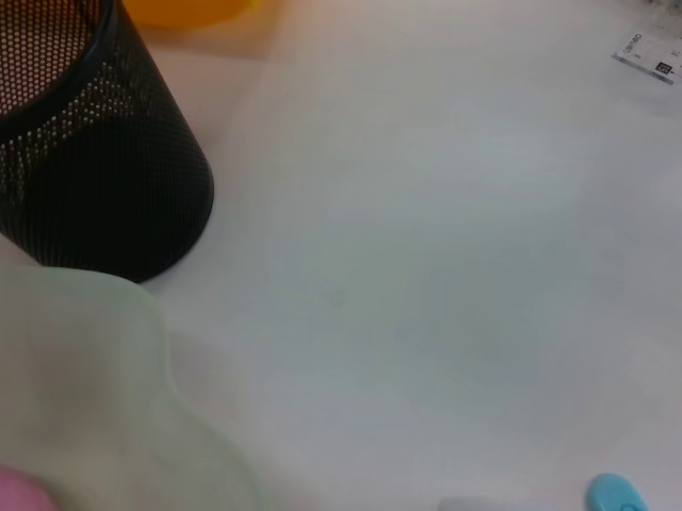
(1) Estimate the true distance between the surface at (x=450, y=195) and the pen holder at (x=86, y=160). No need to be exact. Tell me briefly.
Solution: Roughly 0.13 m.
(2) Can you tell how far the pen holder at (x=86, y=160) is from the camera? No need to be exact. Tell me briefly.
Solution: About 0.19 m.
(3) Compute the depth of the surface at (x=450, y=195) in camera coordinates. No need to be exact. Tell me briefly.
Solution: I'd estimate 0.26 m.
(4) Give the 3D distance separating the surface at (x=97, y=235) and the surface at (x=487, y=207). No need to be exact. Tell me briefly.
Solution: It comes to 0.14 m.
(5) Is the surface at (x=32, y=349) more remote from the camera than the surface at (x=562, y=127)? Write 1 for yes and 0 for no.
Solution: 0
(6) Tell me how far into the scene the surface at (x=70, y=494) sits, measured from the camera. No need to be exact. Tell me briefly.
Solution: Looks like 0.22 m.
